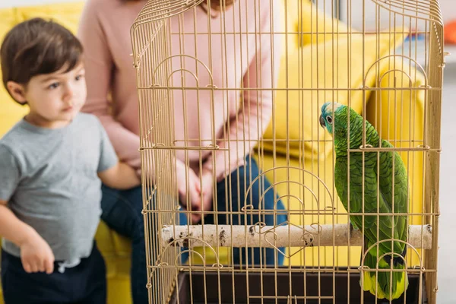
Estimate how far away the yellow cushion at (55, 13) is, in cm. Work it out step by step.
Opposite edges: (17, 7), (79, 21)
Physical size ≈ 15.0 cm
Size in pixels = sqrt((79 - 17)^2 + (21 - 7)^2) = 64 px
Focal length ≈ 1070 px
Distance = focal length * physical size / size in pixels = 1070 * 15.0 / 64 = 250.8 cm
